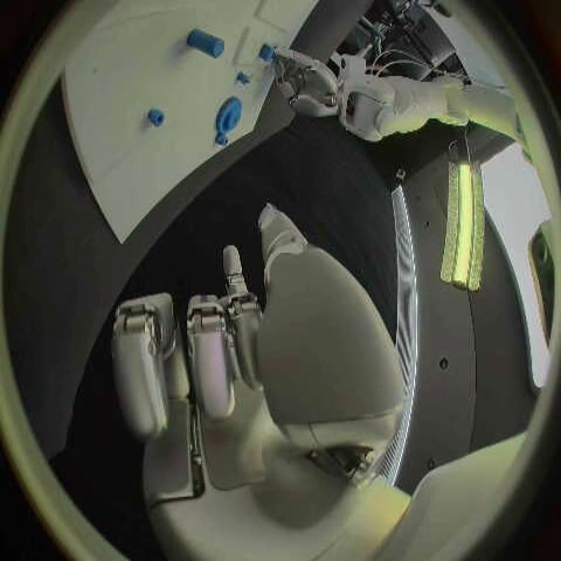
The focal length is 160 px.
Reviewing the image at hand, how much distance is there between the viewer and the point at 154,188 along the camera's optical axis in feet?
0.610

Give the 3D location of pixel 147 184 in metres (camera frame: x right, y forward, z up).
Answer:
(-0.182, 0.165, 0.109)

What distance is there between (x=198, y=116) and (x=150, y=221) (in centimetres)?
16.8

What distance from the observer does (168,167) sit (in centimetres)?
18.8

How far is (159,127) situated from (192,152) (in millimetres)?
100

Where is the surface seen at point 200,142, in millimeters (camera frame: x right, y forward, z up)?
(-132, 217, 193)

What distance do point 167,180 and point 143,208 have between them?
0.054 m

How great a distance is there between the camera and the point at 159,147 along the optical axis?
5.73 inches

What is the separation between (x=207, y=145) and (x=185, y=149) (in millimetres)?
61

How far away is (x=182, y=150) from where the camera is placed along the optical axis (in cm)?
19.2

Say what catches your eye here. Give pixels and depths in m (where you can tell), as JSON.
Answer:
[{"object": "gear", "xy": [228, 117], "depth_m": 0.216}, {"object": "board", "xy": [140, 130]}]

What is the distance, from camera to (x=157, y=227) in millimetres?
260

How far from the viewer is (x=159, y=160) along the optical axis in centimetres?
16.0

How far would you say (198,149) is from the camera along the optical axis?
0.226m

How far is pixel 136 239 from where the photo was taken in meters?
0.210
